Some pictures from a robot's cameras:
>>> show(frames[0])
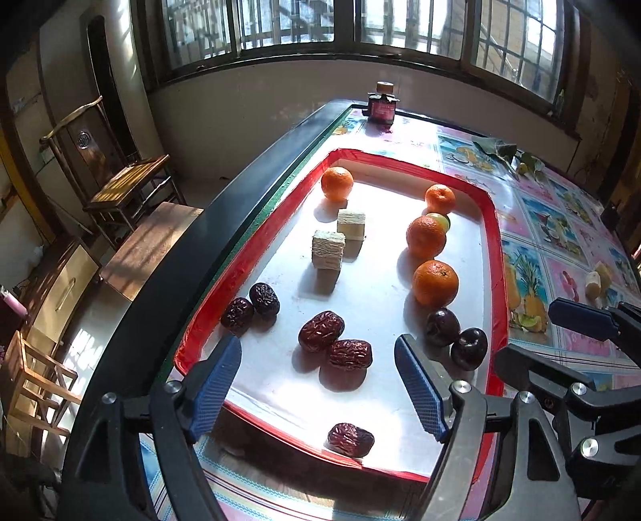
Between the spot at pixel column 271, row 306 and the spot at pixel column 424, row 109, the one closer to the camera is the spot at pixel column 271, row 306.
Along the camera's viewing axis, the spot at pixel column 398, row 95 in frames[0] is 0.935 meters out.
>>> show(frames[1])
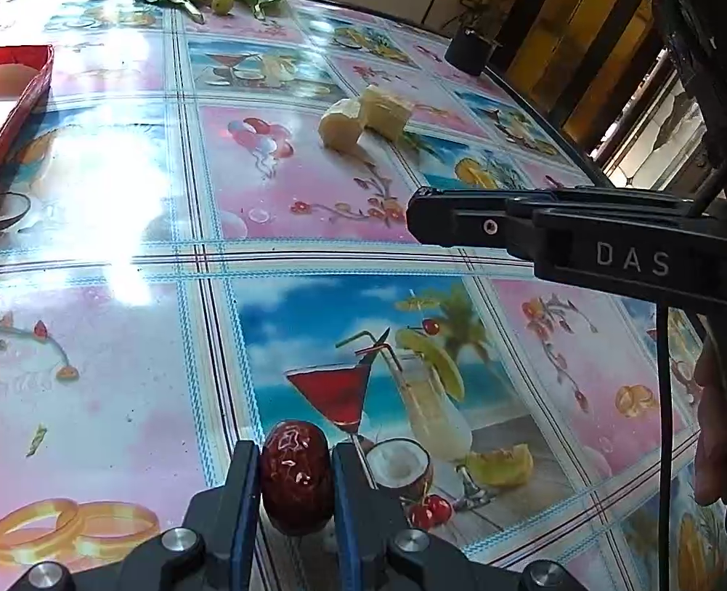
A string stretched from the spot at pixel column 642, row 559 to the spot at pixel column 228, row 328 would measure 0.220 meters.
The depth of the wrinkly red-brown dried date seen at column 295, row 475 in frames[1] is 0.110 meters.
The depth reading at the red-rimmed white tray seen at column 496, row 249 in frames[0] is 0.192 meters.
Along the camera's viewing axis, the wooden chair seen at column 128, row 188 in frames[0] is 0.865 meters out.
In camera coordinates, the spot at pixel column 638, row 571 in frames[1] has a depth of 0.152 meters.
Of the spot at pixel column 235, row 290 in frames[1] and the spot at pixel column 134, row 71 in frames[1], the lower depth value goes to the spot at pixel column 235, row 290 in frames[1].
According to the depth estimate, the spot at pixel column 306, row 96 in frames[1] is 0.319 meters from the camera.
